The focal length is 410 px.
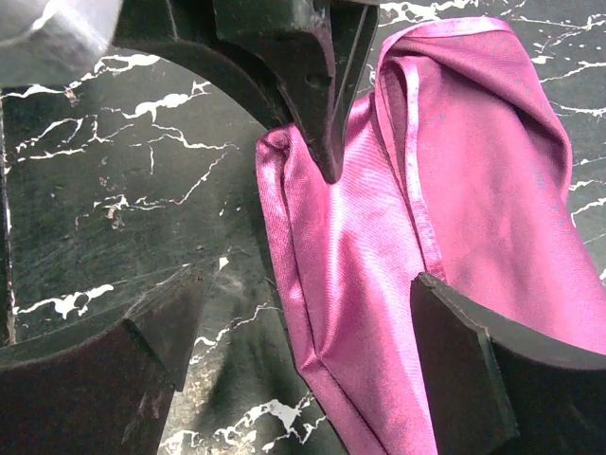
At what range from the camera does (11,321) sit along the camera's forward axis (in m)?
0.193

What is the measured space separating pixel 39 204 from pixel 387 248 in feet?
0.572

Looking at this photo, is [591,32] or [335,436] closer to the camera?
[335,436]

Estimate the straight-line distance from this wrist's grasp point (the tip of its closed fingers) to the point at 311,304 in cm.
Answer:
3.2

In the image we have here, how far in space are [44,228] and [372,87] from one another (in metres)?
0.187

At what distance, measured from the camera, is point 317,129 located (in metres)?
0.156

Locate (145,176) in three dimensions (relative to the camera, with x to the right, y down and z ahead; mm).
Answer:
(-80, -26, 215)

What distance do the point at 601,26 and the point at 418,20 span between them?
0.117m

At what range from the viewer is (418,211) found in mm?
202

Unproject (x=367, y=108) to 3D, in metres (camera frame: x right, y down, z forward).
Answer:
(0.035, -0.064, 0.220)

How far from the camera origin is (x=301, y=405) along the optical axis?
178 millimetres

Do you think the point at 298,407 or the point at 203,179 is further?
the point at 203,179

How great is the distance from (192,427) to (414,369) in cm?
9.8

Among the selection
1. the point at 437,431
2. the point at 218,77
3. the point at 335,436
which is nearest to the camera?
the point at 437,431

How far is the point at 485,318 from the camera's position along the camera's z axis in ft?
0.309

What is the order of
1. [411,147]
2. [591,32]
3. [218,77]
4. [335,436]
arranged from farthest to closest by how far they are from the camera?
1. [591,32]
2. [411,147]
3. [335,436]
4. [218,77]

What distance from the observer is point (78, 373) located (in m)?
0.075

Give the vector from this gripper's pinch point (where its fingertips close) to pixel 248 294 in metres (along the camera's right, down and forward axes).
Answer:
(-0.026, 0.012, 0.045)

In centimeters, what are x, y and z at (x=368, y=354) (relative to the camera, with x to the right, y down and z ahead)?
(2.8, 5.4, 17.4)

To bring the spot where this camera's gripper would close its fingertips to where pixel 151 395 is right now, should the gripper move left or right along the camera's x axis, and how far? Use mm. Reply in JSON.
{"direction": "left", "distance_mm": 39}

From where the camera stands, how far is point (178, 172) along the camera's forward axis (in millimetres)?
215

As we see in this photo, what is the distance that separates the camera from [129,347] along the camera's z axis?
0.094 meters

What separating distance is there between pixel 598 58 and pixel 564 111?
4.9cm

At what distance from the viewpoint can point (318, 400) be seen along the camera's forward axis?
177mm

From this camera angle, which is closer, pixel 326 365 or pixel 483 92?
pixel 326 365

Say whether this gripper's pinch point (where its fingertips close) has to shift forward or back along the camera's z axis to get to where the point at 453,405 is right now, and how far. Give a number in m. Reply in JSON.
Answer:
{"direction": "back", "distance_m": 0.050}

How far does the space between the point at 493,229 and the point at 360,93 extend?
10.7 centimetres
